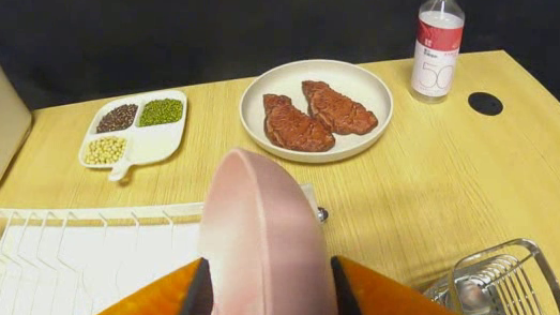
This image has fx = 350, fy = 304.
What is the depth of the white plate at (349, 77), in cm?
45.1
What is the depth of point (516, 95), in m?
0.435
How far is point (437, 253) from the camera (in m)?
0.262
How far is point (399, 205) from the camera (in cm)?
31.8
